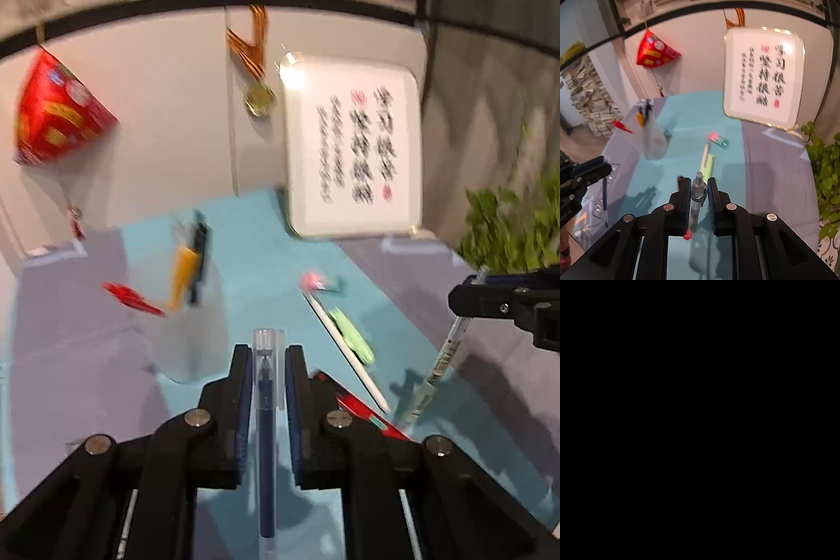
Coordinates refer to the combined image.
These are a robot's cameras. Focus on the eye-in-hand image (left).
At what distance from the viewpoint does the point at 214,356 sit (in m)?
0.260

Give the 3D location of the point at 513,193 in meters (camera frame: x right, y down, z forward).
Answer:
(0.482, -0.174, 0.525)

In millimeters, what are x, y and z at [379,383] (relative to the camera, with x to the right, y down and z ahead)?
(89, 92, 269)

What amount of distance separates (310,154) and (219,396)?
34.9 cm

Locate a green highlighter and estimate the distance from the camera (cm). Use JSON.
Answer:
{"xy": [353, 333], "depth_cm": 29.8}

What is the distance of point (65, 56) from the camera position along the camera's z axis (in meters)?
0.368

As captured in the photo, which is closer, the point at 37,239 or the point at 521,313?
the point at 521,313

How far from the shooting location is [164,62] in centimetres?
46.3

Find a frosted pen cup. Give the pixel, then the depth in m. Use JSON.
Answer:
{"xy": [186, 331], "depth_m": 0.220}

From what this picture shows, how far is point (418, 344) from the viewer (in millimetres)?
299

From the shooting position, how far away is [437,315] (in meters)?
0.327

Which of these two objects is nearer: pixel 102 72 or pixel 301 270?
pixel 301 270

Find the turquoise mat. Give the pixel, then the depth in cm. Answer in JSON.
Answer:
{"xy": [250, 246], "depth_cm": 40.4}

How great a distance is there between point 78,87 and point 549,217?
36.41 inches

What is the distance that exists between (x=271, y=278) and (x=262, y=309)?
0.045 m

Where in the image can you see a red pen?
(355,407)

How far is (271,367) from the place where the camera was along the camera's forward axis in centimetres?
12.8

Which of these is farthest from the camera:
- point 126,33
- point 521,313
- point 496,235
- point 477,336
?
point 496,235

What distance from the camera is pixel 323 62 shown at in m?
0.343

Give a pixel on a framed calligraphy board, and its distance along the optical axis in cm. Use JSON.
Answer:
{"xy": [355, 156], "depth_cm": 38.8}

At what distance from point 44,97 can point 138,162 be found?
255mm

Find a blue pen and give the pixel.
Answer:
(266, 457)

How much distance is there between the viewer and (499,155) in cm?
66.5
